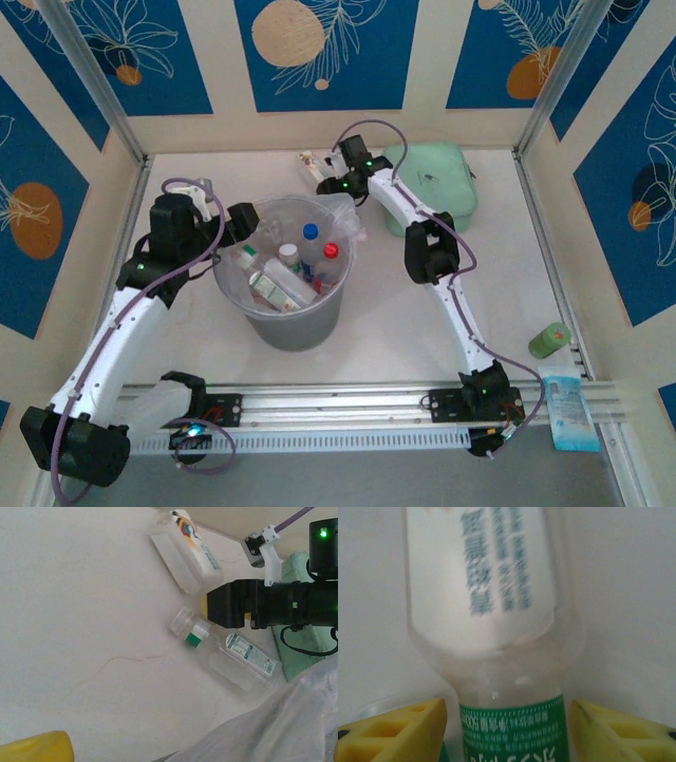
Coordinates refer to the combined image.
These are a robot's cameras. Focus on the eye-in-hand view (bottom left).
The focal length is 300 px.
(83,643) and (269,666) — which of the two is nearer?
(83,643)

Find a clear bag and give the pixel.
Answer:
(312, 733)

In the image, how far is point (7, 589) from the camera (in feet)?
1.180

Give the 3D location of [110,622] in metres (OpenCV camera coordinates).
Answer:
(-0.075, -0.016, 0.398)

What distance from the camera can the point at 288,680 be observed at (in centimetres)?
49.2

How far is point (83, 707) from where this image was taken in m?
0.338

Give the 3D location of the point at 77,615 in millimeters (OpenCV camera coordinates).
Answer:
(-112, -23, 382)

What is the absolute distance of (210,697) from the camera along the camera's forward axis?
1.364ft

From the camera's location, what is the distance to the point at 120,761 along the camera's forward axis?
13.01 inches

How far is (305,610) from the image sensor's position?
0.343 metres

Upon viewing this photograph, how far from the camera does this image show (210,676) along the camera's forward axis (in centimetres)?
43.0

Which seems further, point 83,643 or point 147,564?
point 147,564

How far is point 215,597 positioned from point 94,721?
21.0 centimetres

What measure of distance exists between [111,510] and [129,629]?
21.0 centimetres

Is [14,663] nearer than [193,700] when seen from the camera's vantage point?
Yes

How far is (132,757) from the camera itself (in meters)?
0.338

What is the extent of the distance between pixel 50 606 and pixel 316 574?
0.319 meters

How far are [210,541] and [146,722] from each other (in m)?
0.365
